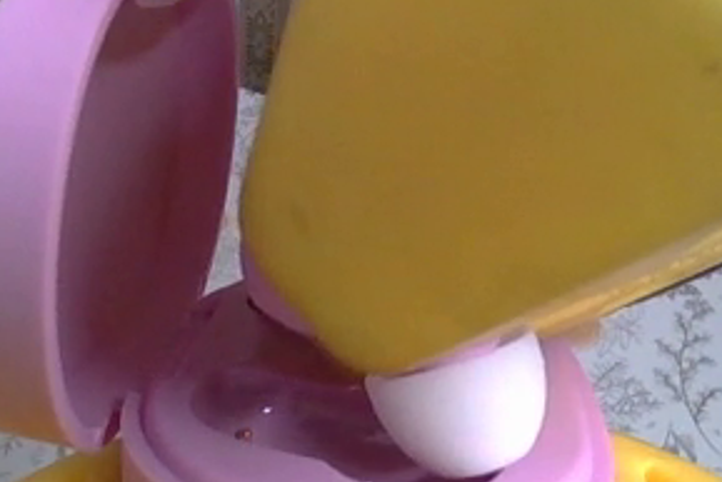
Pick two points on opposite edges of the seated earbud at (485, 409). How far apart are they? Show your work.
Real span ≈ 1.2 cm
Edge pixels: (390, 436), (546, 392)
Span in the image = √((546 − 390)² + (436 − 392)²) = 162 px
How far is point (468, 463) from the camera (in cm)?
6.6
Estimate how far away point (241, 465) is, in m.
0.065
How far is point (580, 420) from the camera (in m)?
0.077
